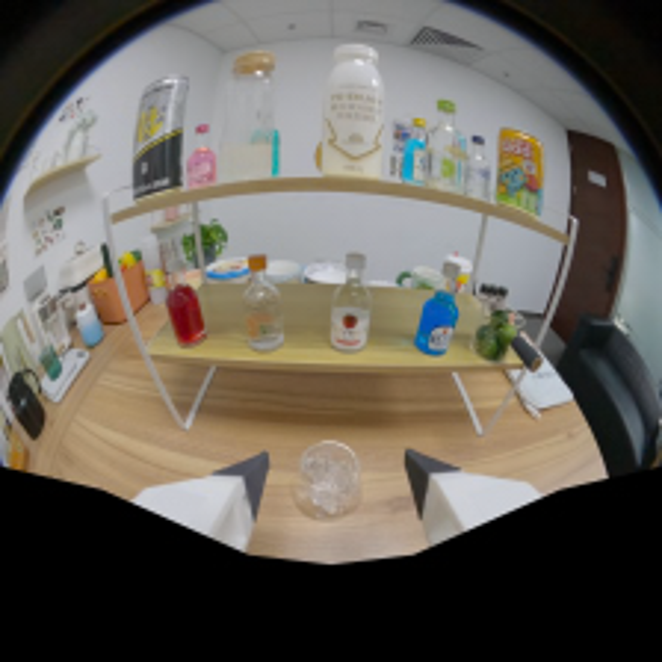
is the blue bottle at pixel (x=435, y=323) nearer to camera compared to pixel (x=211, y=424)
Reply YES or NO.
YES
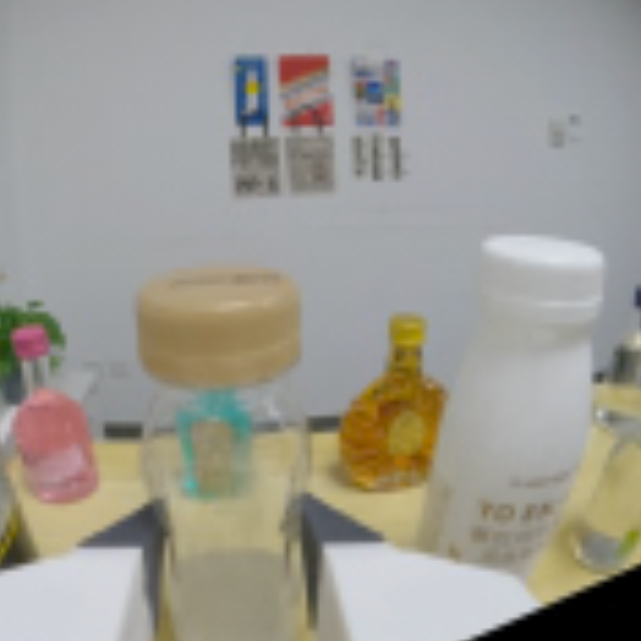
is the tall white bottle at pixel (x=517, y=408) nearer to camera compared to the pale yellow table at pixel (x=402, y=512)
Reply YES or NO.
YES
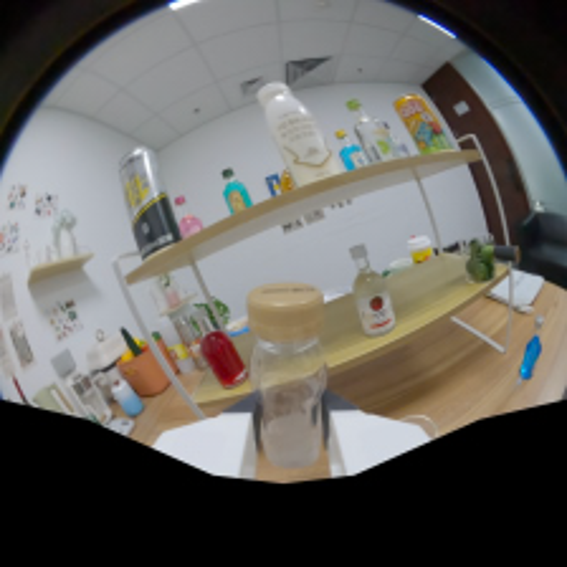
is the red-filled bottle at pixel (x=224, y=358) nearer to camera compared to the tall white bottle at pixel (x=294, y=127)
Reply YES or NO.
NO
